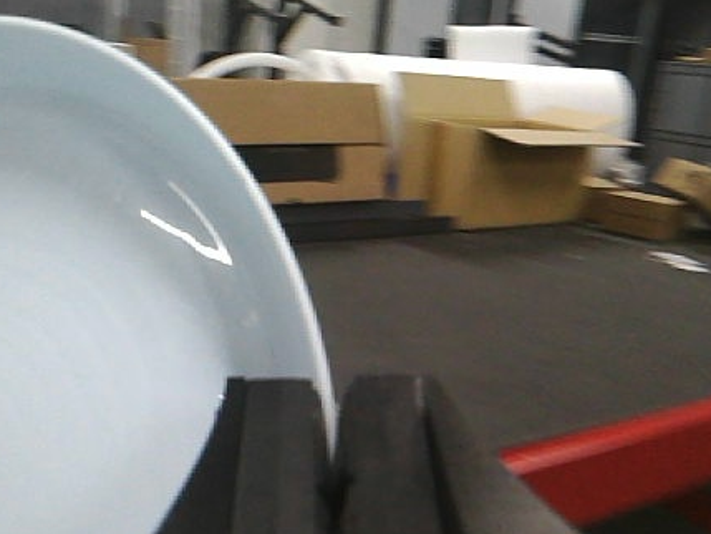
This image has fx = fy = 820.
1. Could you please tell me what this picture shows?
A gripper's dark jaws hold the edge of a pale, glossy plate, with cardboard boxes blurred in the background.
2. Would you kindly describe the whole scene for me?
A pale bluish-white plate fills the left side of the view, with its rim between two dark gripper fingers. Behind it are several cardboard boxes, one of them open, and a large white roll. A red bar or edge crosses the lower right corner above a dark floor.
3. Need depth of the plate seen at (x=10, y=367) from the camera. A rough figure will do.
18 centimeters
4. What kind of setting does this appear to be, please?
It looks like an indoor storage or work area with a dark grey floor.
